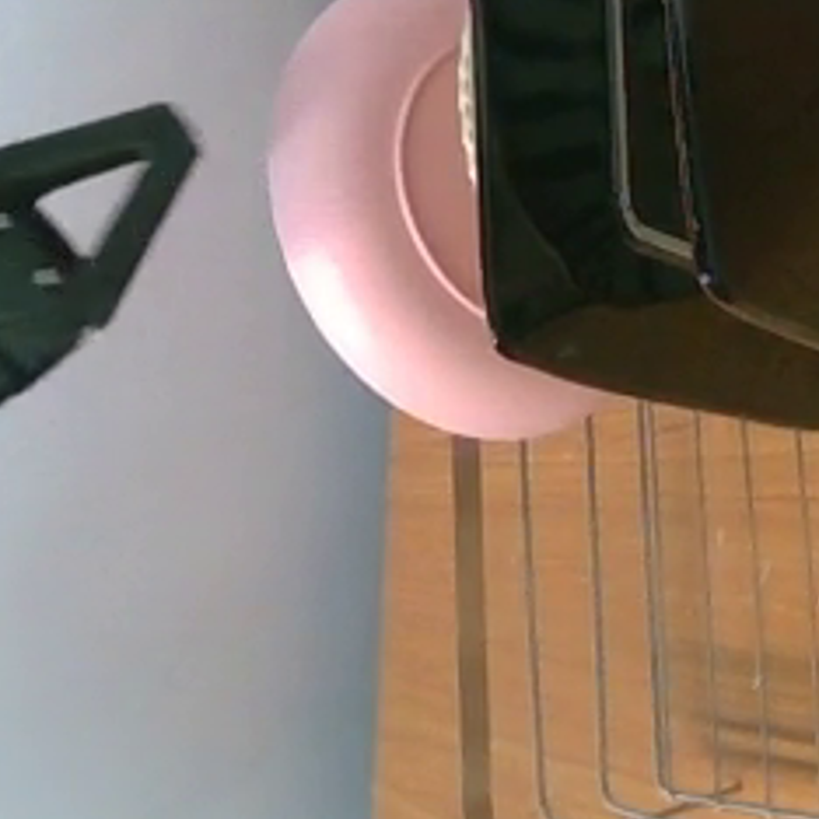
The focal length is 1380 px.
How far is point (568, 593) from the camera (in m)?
0.70
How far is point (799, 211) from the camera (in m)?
0.27
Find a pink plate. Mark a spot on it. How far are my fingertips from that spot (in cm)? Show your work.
Where the fingertips would meet: pixel (530, 813), depth ≈ 9.6 cm
Pink plate: pixel (376, 204), depth ≈ 50.1 cm
Forward = object depth - fingertip depth = 50.1 - 9.6 = 40.5 cm
Right of the fingertips ≈ -5.0 cm
Down from the fingertips ≈ -8.4 cm
Straight-line distance = √(forward² + right² + down²) = √(40.5² + (-5.0)² + (-8.4)²) = 41.7 cm
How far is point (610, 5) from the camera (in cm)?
36.1
